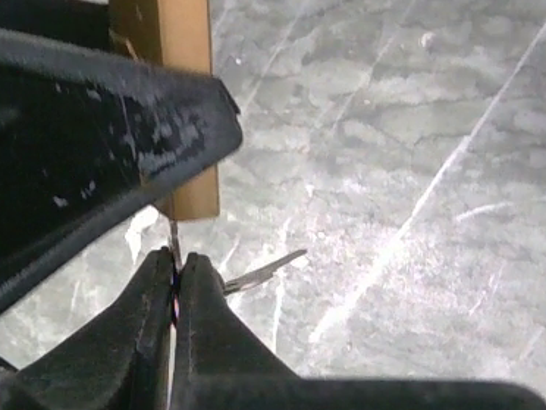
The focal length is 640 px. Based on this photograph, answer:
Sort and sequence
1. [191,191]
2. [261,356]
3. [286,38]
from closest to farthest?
1. [261,356]
2. [191,191]
3. [286,38]

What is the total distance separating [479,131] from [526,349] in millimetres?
72

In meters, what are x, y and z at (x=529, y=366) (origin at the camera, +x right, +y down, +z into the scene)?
(0.082, 0.052, 0.216)

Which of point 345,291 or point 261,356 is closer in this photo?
point 261,356

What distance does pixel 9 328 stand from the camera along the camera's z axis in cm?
36.7

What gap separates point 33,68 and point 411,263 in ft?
0.559

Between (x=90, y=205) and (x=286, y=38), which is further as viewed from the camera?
(x=286, y=38)

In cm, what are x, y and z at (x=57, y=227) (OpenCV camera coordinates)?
(-3.4, 0.3, 9.7)

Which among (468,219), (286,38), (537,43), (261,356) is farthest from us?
(286,38)

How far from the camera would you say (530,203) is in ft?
0.680

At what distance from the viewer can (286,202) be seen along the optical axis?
0.826 ft

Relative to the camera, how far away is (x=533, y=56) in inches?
7.82

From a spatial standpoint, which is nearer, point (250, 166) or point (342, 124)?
point (342, 124)

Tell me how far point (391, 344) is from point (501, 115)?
0.090 m

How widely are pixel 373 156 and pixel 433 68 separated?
36mm

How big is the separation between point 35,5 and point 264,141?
0.430 ft

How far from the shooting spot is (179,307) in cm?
10.7

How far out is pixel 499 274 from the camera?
21.6 centimetres

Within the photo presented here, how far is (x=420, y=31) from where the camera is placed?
0.214 metres

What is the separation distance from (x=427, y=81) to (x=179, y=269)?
4.81 inches

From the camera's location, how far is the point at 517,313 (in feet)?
0.705

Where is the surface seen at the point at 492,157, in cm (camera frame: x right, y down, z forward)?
(6.9, -1.5, 21.0)

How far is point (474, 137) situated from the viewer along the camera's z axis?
21.2 cm
